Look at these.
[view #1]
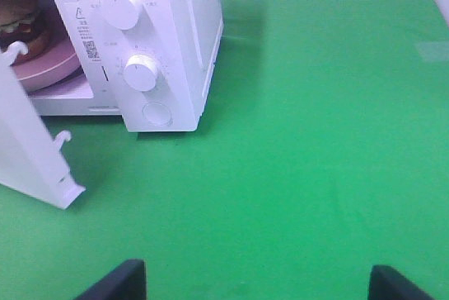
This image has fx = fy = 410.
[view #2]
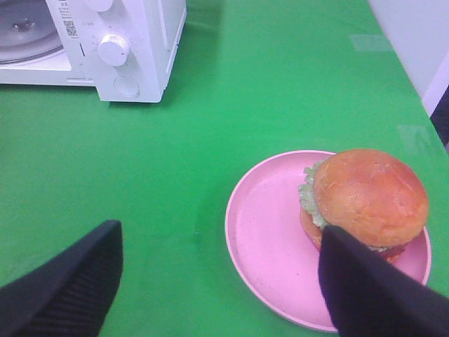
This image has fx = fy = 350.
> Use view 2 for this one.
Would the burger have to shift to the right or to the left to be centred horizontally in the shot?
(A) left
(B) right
A
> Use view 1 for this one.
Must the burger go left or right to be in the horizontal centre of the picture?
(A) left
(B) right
B
